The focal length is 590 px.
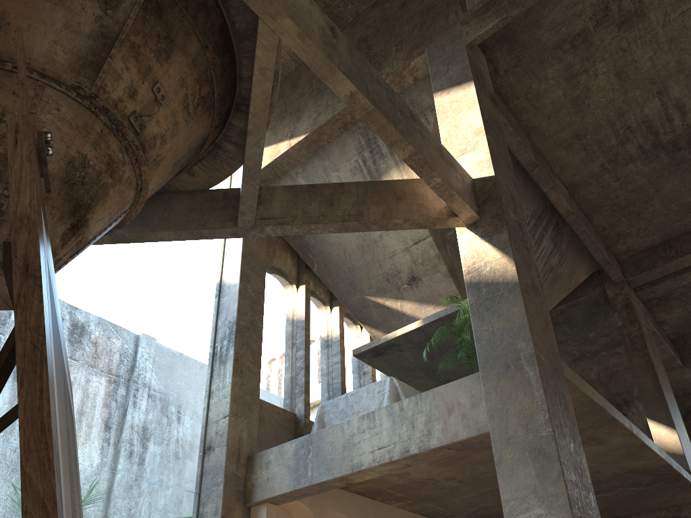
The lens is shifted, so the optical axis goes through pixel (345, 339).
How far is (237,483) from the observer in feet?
27.1

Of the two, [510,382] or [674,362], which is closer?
[510,382]

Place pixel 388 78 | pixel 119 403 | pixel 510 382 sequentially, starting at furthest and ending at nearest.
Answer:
1. pixel 119 403
2. pixel 388 78
3. pixel 510 382

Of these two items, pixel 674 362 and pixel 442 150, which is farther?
pixel 674 362

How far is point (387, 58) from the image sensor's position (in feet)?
31.3

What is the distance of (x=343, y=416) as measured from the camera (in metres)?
8.56

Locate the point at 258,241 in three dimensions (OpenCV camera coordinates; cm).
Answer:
(-156, -176, 1067)

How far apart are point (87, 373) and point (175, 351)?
810cm

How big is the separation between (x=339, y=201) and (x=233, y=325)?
329cm

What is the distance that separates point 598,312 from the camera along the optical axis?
14.4 metres

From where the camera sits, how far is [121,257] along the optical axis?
83.0 ft

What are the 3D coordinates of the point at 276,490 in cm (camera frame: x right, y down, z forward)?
(-92, 202, 792)

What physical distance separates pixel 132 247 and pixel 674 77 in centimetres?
2170

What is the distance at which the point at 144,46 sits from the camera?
4747mm

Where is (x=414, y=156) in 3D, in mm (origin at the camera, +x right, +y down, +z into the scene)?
(705, -1866, 6042)

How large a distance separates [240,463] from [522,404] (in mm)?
4400

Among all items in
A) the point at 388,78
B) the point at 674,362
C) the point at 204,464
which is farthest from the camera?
the point at 674,362

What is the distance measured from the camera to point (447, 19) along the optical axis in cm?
886

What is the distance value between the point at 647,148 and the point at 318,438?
809 cm

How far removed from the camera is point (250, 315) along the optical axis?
9.77m

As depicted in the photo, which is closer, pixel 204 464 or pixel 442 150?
pixel 442 150

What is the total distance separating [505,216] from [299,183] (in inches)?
205

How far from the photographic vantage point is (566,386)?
6.12 m
